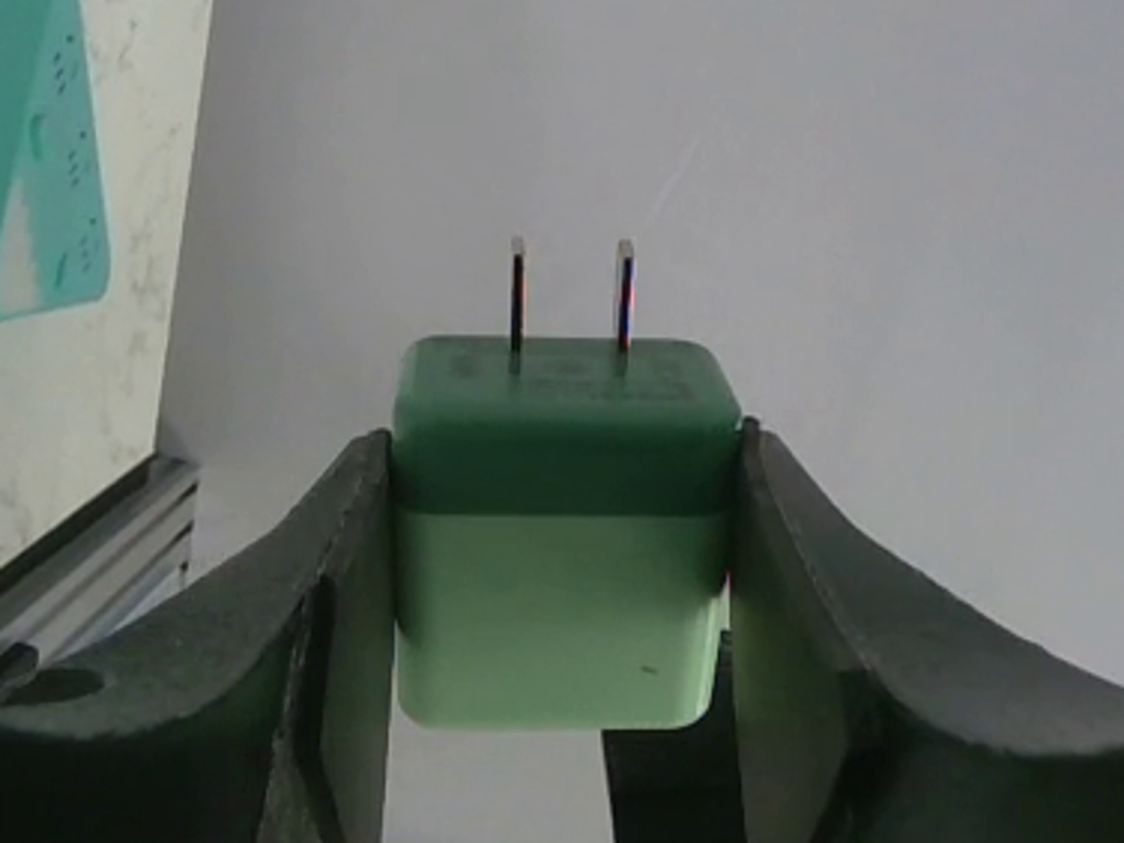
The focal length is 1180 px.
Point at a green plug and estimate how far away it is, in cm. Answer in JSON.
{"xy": [560, 464], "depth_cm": 13.2}
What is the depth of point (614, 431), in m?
0.13
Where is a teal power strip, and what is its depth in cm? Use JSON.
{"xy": [4, 237], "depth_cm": 39.4}
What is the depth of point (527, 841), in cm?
78.8
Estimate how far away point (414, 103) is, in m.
0.71
